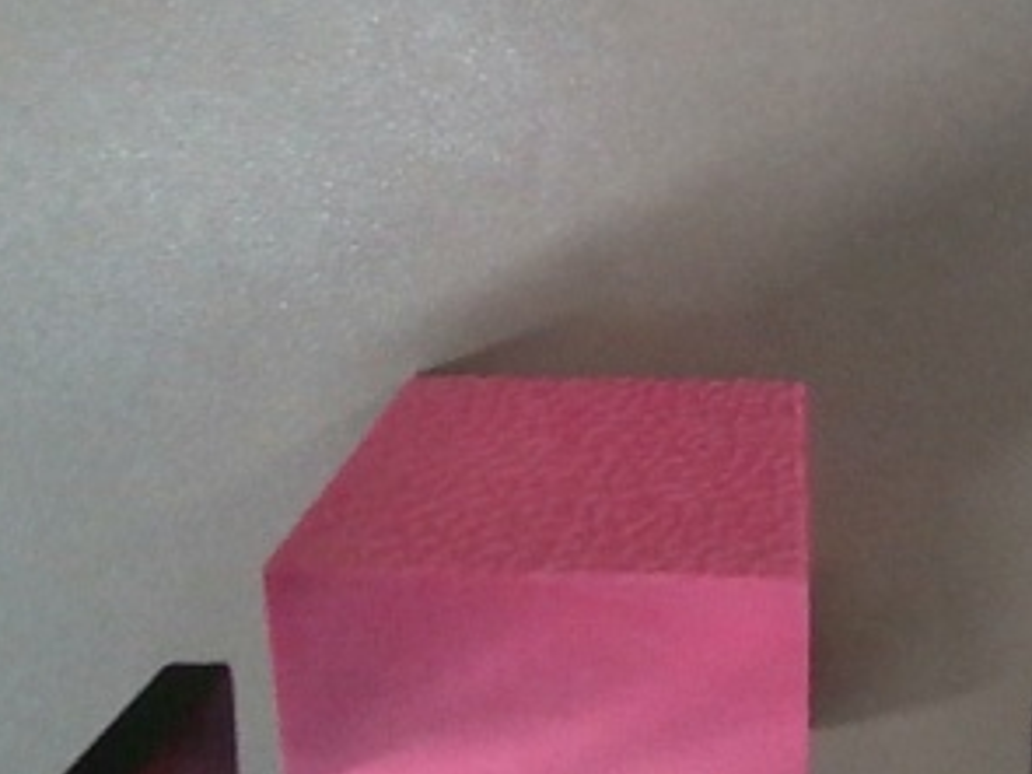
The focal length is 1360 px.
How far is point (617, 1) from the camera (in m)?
0.190
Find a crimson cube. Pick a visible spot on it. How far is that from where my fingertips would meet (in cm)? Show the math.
Where the fingertips would meet: at (636, 745), depth ≈ 16.4 cm
Crimson cube: at (554, 744), depth ≈ 15.0 cm
Forward = object depth - fingertip depth = 15.0 - 16.4 = -1.4 cm
Right of the fingertips ≈ -0.8 cm
Down from the fingertips ≈ -0.5 cm
Distance = √(forward² + right² + down²) = √((-1.4)² + (-0.8)² + (-0.5)²) = 1.7 cm
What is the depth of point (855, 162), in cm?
19.4
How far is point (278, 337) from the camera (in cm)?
20.3
